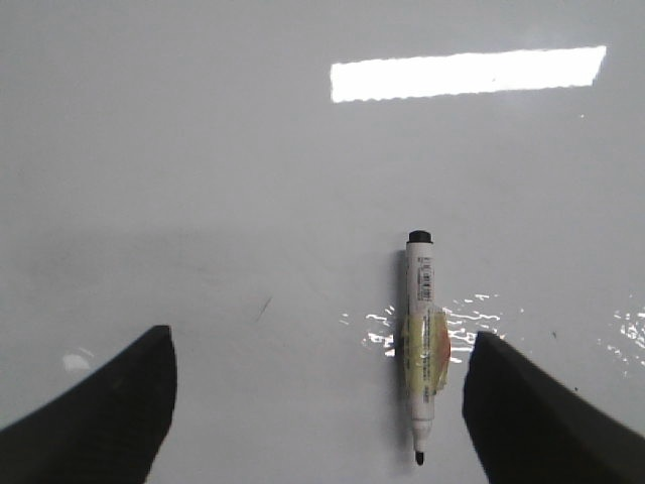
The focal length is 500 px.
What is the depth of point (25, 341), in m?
0.30
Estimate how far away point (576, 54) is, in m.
0.34
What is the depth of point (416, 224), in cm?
31.7
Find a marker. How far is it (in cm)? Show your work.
Location: (426, 343)
Endpoints: (426, 232), (426, 450)
Size in pixels = 450 - 232 = 218 px
Real size: about 12.2 cm
Depth = focal length * real size / size in pixels = 500 * 12.2 / 218 = 28.0 cm
